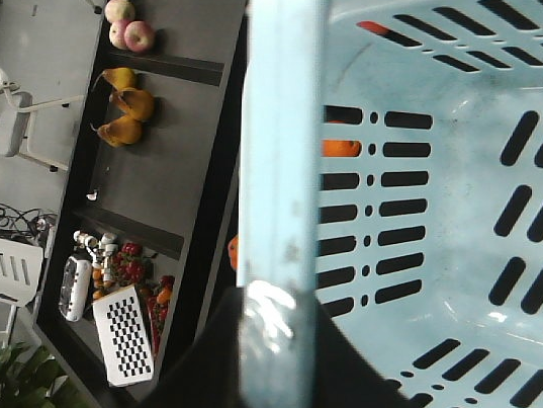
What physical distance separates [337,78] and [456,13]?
2.45 inches

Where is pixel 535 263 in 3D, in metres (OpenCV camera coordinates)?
(0.146, 0.033, 0.281)

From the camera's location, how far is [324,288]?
0.269 m

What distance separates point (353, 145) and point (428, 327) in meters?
0.123

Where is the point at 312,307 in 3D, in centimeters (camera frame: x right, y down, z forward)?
(0.7, 1.9, 9.0)

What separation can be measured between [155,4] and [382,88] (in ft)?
4.051

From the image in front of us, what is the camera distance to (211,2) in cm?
113.6

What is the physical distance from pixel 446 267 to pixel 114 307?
1.006 metres

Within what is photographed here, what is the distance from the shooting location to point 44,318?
1467 millimetres

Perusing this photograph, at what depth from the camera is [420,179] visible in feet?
0.981

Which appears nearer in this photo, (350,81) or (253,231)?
(253,231)

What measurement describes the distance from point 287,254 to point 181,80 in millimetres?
1159

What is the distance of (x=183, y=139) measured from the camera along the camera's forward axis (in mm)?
1149

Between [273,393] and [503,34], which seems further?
[503,34]

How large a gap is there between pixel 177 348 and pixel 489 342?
0.781 meters

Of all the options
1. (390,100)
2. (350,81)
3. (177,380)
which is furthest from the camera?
(390,100)

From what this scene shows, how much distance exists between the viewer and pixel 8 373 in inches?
89.53

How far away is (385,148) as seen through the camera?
28.0cm

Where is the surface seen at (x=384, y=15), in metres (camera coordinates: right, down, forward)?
(0.047, -0.078, 0.206)

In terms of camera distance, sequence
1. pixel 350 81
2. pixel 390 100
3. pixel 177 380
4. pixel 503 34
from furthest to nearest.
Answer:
pixel 390 100 > pixel 350 81 > pixel 503 34 > pixel 177 380

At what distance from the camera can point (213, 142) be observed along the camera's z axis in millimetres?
941

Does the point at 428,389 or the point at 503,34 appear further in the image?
the point at 428,389

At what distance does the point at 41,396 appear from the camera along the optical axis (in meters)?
2.076
